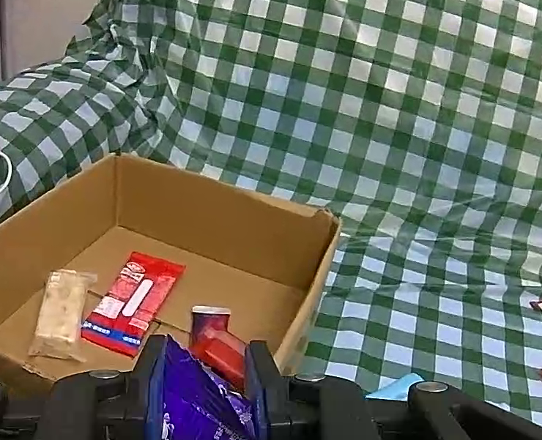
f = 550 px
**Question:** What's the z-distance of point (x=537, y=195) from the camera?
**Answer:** 77.7 centimeters

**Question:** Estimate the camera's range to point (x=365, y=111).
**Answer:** 82.0 centimeters

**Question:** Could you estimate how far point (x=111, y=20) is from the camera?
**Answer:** 89.8 centimeters

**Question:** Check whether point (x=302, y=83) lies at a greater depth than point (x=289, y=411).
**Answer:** yes

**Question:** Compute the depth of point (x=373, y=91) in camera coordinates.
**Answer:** 81.3 centimeters

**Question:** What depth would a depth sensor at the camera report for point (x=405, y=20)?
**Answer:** 78.5 centimeters

